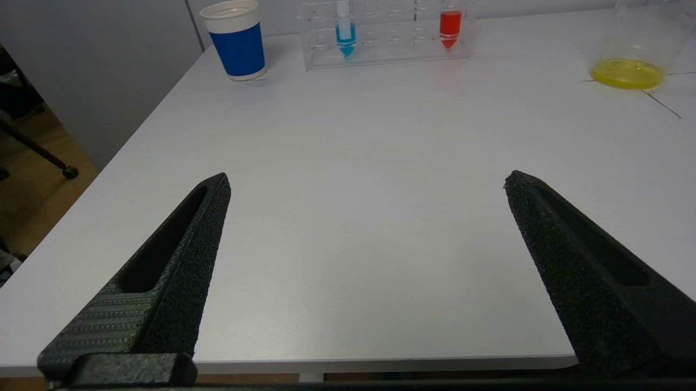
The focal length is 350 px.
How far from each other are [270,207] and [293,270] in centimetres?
7.3

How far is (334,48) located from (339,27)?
0.034 m

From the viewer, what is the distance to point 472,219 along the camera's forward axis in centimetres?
27.5

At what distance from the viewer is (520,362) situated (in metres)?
0.200

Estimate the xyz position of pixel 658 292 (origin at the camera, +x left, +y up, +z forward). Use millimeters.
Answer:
(-62, -20, 69)

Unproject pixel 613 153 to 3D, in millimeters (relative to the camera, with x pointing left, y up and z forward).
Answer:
(-244, 35, 315)

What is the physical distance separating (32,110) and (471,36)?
2.506 metres

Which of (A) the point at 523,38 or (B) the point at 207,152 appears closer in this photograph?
(B) the point at 207,152

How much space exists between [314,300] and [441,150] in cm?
19.4

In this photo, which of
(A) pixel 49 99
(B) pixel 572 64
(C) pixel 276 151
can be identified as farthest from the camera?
(A) pixel 49 99

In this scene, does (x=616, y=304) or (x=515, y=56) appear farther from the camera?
(x=515, y=56)

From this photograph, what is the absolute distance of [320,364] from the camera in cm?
20.9

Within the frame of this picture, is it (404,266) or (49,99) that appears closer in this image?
(404,266)

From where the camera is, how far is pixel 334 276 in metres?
0.249

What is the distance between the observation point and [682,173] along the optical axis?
0.288 meters

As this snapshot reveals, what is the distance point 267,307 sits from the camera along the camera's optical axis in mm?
237

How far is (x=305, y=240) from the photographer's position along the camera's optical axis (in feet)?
0.905

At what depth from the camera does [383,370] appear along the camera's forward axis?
0.207m

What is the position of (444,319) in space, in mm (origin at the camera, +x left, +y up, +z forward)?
(-62, -79, 218)

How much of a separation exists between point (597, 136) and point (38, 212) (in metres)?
2.141

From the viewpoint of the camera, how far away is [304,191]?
31.9cm

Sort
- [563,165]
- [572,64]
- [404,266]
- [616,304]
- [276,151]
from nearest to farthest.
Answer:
[616,304], [404,266], [563,165], [276,151], [572,64]

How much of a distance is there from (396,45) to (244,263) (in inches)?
15.44
